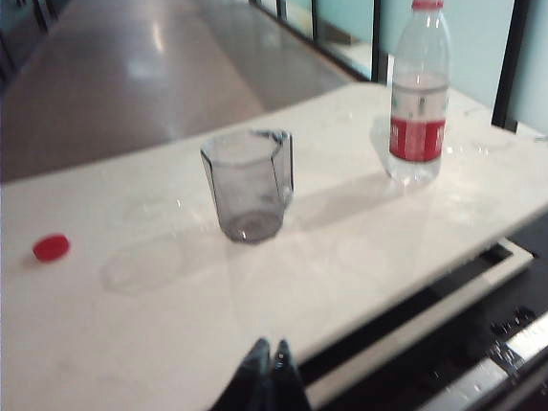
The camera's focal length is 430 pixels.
The bottle sideways from the fingers: how far?
a) right by 12.2 cm
b) left by 12.2 cm
a
What's the along-axis gap between the gripper tips and the bottle?
a) 40.4 cm
b) 14.2 cm
c) 20.1 cm
d) 28.5 cm
a
how far do I still have to push forward to be even with the mug
a) 15.8 cm
b) 55.6 cm
c) 8.4 cm
d) 29.7 cm
d
Left/right offset of the mug with respect to the end effector?
a) right by 5.5 cm
b) left by 5.5 cm
b
